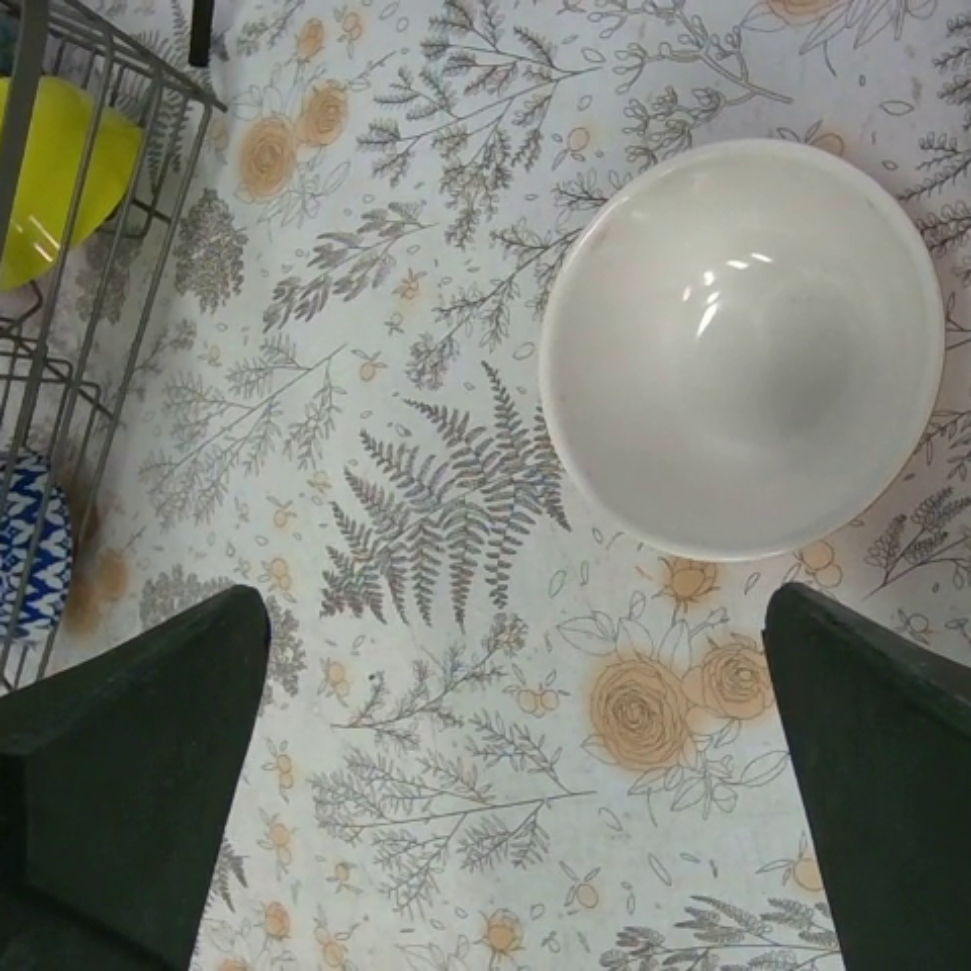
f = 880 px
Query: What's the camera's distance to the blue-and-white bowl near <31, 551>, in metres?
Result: 0.458
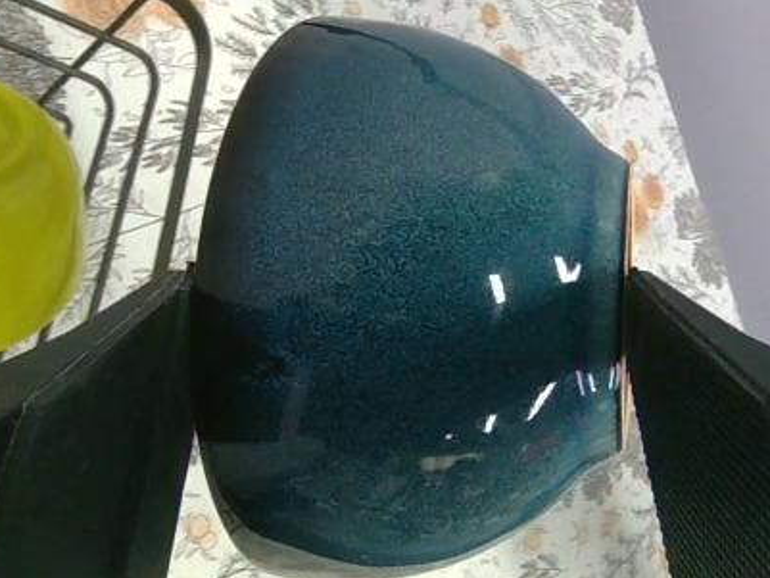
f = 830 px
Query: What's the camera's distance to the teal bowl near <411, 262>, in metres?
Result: 0.131
